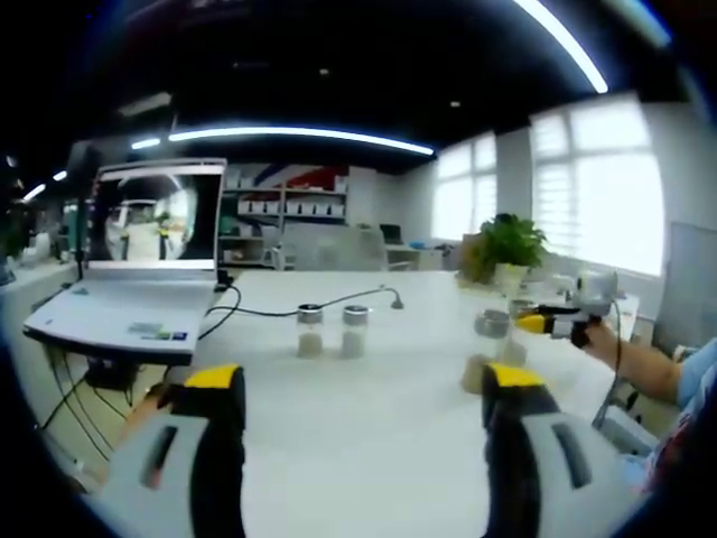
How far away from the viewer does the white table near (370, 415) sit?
It's 0.8 ft away.
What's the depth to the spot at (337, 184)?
16.8 ft from the camera.
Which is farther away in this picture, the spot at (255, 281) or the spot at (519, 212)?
The spot at (519, 212) is the more distant one.
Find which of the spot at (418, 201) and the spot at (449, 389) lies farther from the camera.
the spot at (418, 201)
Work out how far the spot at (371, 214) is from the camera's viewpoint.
Roughly 17.7 ft from the viewpoint.
